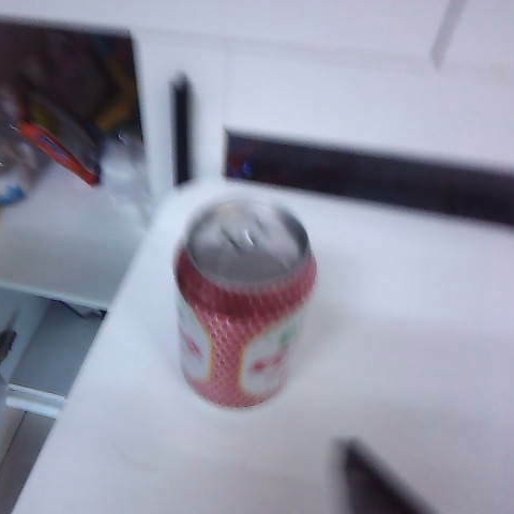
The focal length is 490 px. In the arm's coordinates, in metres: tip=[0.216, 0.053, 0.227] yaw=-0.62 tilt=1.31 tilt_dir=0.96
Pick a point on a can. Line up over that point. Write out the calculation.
Can: pixel (244, 305)
Where the gripper would land: below the picture
Error right in the picture: about 0.027 m
Error up in the picture: about 0.086 m
Picture right, in the arm's axes = (cos(yaw), sin(yaw)) = (cos(-0.62), sin(-0.62)) = (0.814, -0.581)
Picture up, in the arm's axes = (-sin(yaw), cos(yaw)) = (0.581, 0.814)
Move = error right * picture right + error up * picture up = 0.027 * (0.814, -0.581) + 0.086 * (0.581, 0.814) = (0.072, 0.054) m
New position = tip + move = (0.216, 0.053) + (0.072, 0.054) = (0.288, 0.107) m
Length of the move = sqrt(0.072^2 + 0.054^2) = 0.090 m
Lined up before the move (within 0.02 m)? 0.090 >= 0.02, so no
